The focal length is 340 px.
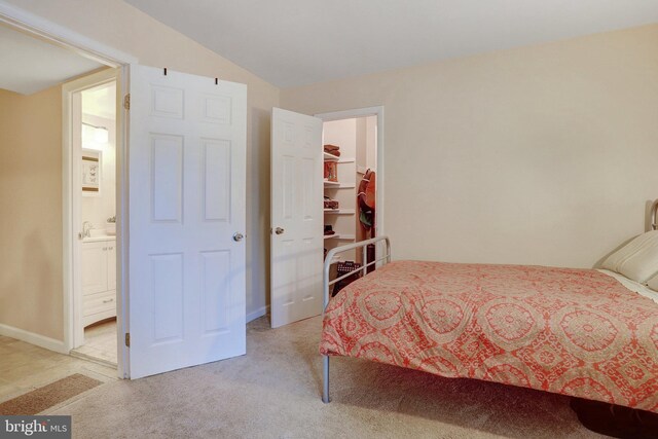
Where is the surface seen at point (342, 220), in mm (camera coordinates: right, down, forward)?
(190, 14, 4590)

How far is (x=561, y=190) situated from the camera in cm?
266

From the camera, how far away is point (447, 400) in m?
1.90

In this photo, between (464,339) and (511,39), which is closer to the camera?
(464,339)

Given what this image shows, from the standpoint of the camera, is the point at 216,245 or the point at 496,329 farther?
the point at 216,245

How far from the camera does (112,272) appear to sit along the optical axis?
336 cm

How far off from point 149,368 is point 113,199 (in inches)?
93.6

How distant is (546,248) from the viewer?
2.73 metres

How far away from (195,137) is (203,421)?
174cm

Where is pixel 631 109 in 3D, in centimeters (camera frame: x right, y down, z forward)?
(224, -81, 248)

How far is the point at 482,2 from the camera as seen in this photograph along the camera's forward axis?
217cm

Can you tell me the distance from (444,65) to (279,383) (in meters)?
2.93

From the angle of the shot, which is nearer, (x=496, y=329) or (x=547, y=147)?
(x=496, y=329)

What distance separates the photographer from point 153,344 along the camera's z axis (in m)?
2.21

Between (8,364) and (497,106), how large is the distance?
4.29 meters

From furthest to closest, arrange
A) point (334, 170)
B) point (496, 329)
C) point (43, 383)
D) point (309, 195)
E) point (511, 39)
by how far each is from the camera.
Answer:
point (334, 170) → point (309, 195) → point (511, 39) → point (43, 383) → point (496, 329)

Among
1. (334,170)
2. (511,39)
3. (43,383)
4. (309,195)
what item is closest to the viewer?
(43,383)

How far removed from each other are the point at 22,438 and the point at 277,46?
292 cm

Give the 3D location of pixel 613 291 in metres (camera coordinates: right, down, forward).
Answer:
(1.43, 0.36, 1.69)

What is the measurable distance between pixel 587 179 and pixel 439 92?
4.55ft

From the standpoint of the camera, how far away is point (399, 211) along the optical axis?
3.24 meters

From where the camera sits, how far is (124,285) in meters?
2.18

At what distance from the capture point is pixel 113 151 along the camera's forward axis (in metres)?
3.83
